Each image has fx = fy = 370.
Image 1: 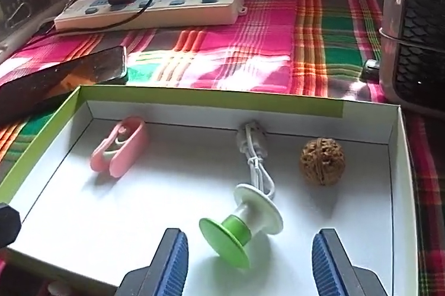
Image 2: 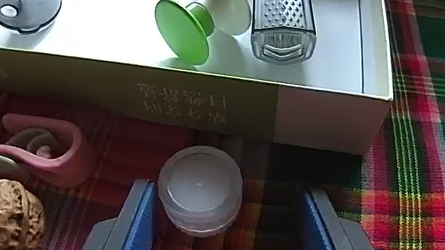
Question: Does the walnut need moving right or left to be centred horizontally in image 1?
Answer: Left.

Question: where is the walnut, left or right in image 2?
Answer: Left.

